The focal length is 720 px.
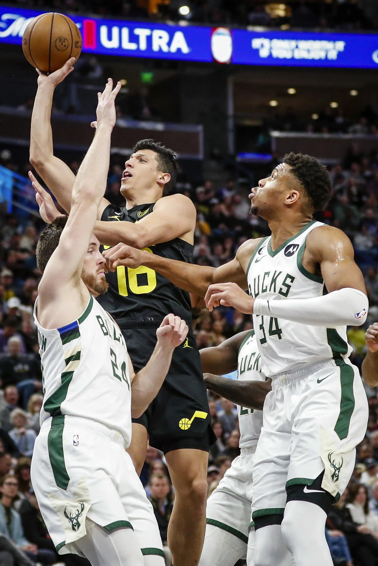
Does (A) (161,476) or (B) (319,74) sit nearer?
(A) (161,476)

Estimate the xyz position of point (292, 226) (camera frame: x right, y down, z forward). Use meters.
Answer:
(0.63, -0.34, 4.37)

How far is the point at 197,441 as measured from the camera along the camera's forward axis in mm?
4688

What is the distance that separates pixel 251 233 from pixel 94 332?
14.9m

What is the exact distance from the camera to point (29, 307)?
1186cm

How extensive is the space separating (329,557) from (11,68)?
2169 cm

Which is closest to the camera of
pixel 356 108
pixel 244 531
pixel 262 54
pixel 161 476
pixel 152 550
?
pixel 152 550

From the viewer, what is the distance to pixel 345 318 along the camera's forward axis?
3.76m

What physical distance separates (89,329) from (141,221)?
1360 millimetres

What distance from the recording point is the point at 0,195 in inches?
607

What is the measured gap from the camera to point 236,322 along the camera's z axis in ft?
44.8

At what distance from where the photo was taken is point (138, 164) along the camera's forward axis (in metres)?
5.25

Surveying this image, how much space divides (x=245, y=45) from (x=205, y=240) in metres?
10.3

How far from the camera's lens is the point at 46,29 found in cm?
464

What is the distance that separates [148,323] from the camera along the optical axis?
15.4 ft

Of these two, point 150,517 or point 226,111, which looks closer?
point 150,517

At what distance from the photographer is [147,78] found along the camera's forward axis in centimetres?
2533

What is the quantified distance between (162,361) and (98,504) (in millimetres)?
998

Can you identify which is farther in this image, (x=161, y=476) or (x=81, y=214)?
(x=161, y=476)

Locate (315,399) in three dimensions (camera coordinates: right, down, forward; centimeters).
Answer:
(68, 63, 389)

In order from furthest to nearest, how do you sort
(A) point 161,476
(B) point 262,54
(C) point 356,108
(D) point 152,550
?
(C) point 356,108 > (B) point 262,54 > (A) point 161,476 > (D) point 152,550

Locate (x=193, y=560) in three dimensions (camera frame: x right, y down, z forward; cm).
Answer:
(3, 178, 462)

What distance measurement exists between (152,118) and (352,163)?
6.73 m
